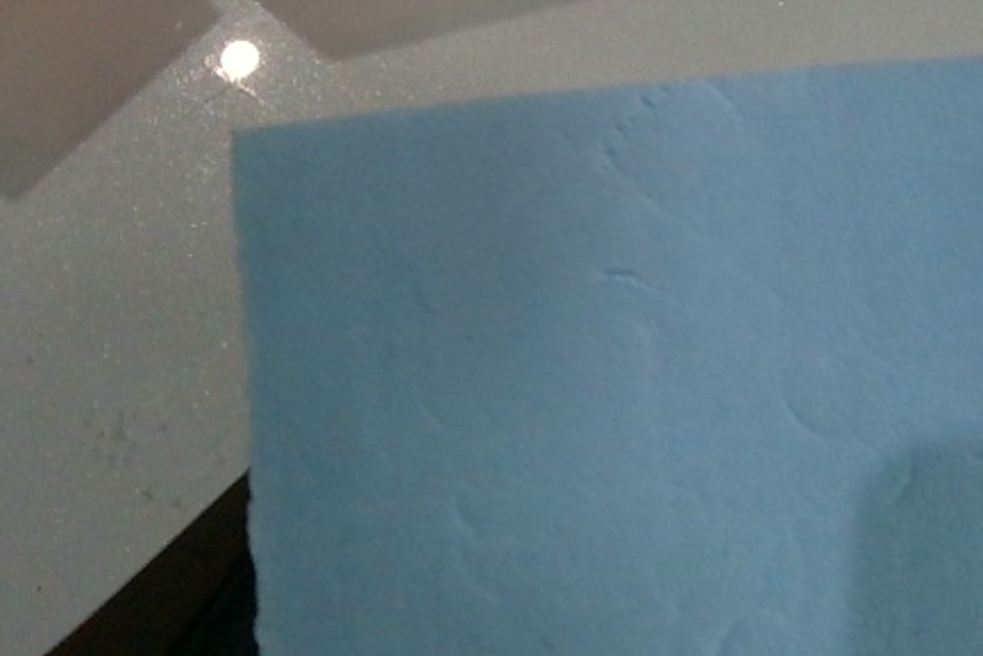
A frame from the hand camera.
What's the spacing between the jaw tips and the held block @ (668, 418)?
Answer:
0.038 meters in a straight line.
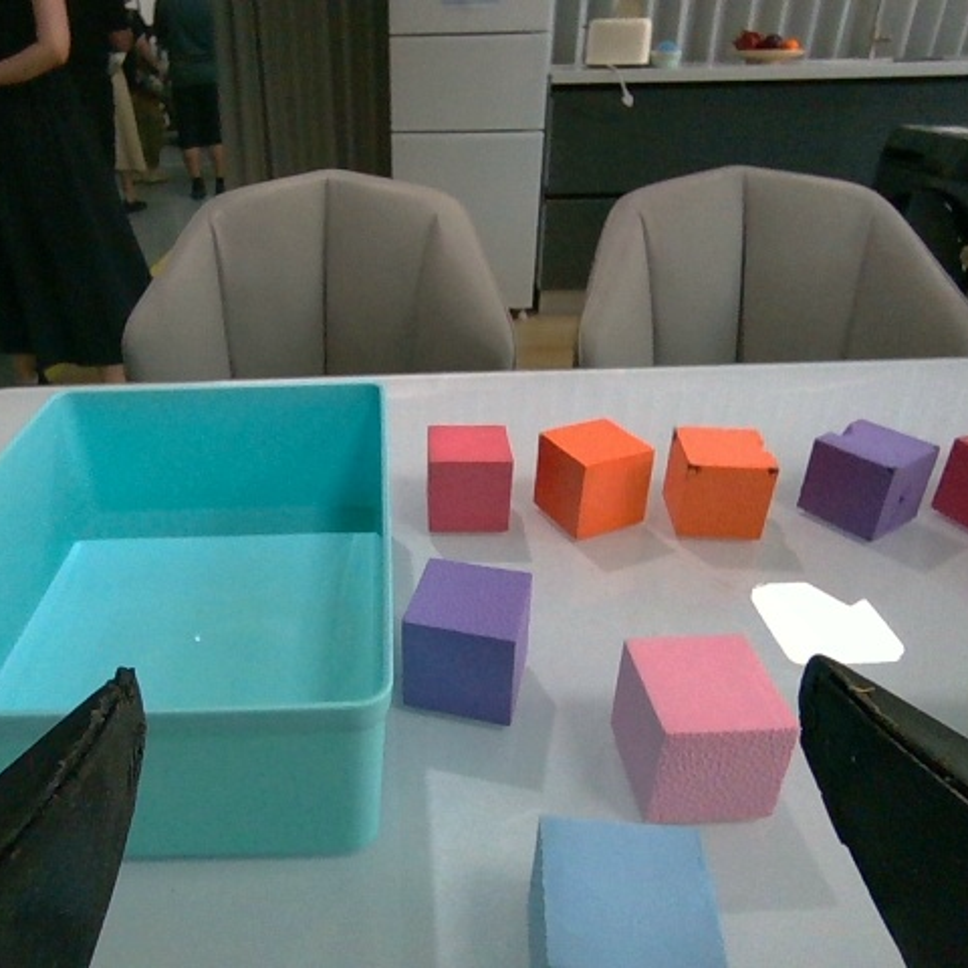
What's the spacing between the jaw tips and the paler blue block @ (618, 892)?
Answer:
0.225 meters in a straight line.
